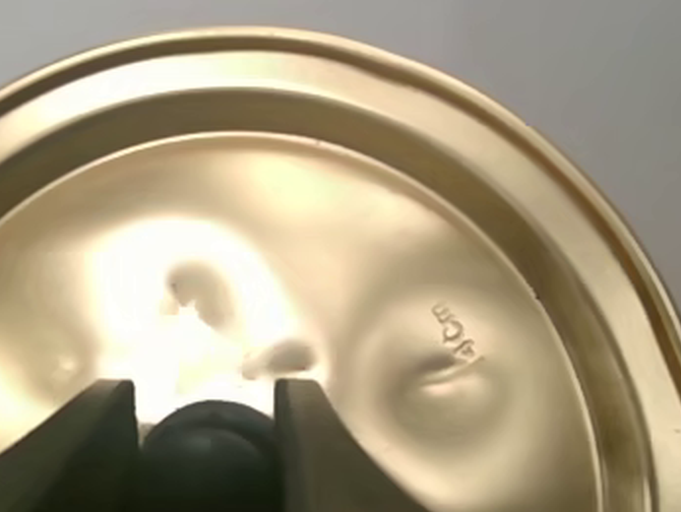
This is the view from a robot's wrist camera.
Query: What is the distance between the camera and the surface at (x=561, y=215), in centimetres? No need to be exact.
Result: About 14 cm
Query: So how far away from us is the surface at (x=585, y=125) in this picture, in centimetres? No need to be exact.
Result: About 57 cm
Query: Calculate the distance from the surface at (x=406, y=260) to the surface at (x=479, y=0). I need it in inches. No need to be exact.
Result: About 16 in
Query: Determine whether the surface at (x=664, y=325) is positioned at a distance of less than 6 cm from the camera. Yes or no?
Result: No
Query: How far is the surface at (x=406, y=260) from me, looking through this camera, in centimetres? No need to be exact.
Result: About 14 cm
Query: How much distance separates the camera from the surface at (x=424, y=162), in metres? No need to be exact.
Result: About 0.14 m
